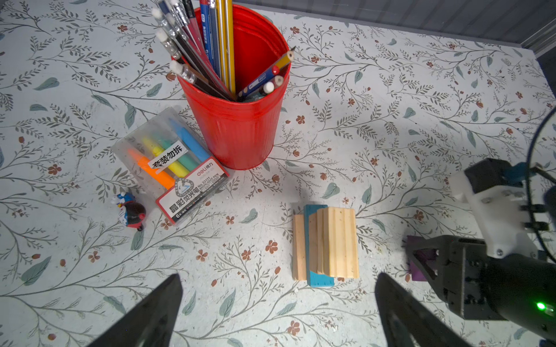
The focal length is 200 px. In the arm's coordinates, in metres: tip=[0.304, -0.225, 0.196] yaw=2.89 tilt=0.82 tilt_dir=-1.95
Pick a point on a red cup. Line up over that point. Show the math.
Red cup: pixel (238, 125)
Where the gripper would land: (258, 262)
Gap right in the picture ≈ -0.028 m
Gap up in the picture ≈ 0.119 m
Picture right, in the arm's axes = (cos(yaw), sin(yaw)) = (cos(2.89), sin(2.89)) = (-0.969, 0.249)
Picture up, in the arm's axes = (-sin(yaw), cos(yaw)) = (-0.249, -0.969)
Move = gap right × picture right + gap up × picture up = -0.028 × (-0.969, 0.249) + 0.119 × (-0.249, -0.969) = (-0.002, -0.122) m
New position = tip + move = (0.304, -0.225) + (-0.002, -0.122) = (0.302, -0.347) m
Length of the move = √((-0.002)² + (-0.122)²) = 0.122 m
Lined up already (within 0.02 m)? 0.122 ≥ 0.02, so no
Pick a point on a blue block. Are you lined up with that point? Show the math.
Blue block: pixel (317, 280)
Where the gripper would land: (258, 262)
Gap right in the picture ≈ 0.066 m
Gap up in the picture ≈ -0.017 m
Picture right, in the arm's axes = (cos(yaw), sin(yaw)) = (cos(2.89), sin(2.89)) = (-0.969, 0.249)
Picture up, in the arm's axes = (-sin(yaw), cos(yaw)) = (-0.249, -0.969)
Move = gap right × picture right + gap up × picture up = 0.066 × (-0.969, 0.249) + (-0.017) × (-0.249, -0.969) = (-0.060, 0.033) m
New position = tip + move = (0.304, -0.225) + (-0.060, 0.033) = (0.244, -0.192) m
Length of the move = √((-0.060)² + 0.033²) = 0.068 m
Lined up (within 0.02 m)? 0.068 ≥ 0.02, so no
